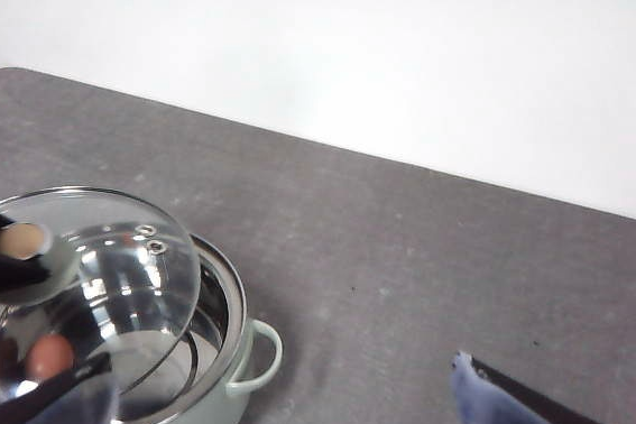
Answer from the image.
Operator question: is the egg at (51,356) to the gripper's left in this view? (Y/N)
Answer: Y
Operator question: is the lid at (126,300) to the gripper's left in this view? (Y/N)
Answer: Y
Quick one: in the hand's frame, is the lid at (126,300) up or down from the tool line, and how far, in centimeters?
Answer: down: 15.8 centimeters
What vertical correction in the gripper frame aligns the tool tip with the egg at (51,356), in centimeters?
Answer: down: 18.6 centimeters
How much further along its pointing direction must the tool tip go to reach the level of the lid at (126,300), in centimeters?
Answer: 38.2 centimeters
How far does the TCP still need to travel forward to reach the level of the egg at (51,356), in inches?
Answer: 12.4 inches
